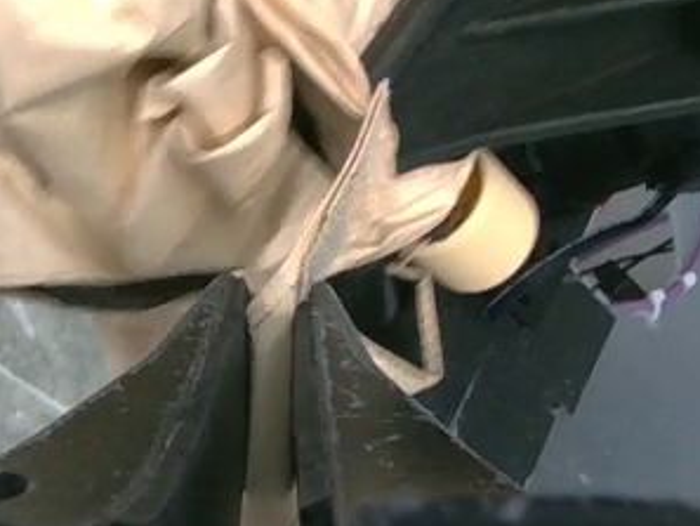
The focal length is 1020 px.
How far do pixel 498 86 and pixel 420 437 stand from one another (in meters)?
0.11

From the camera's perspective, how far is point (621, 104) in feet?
0.61

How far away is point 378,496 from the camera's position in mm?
77

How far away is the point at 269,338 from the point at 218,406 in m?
0.03

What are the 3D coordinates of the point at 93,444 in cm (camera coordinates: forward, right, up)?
(8.6, -2.2, -1.5)

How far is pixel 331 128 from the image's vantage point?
159mm

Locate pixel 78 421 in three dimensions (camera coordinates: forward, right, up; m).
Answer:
(0.092, -0.024, -0.014)

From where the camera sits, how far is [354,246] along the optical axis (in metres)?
0.19

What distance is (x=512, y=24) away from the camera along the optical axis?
173mm

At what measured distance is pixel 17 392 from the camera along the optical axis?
1.229 ft

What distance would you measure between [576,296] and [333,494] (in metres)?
0.48

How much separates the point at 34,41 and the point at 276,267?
49 millimetres

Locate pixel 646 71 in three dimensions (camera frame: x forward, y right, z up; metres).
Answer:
(0.187, 0.055, 0.035)

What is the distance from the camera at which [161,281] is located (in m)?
0.14

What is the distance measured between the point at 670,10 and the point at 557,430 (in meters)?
0.36

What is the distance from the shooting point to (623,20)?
183 mm

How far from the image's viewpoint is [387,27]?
0.558 feet
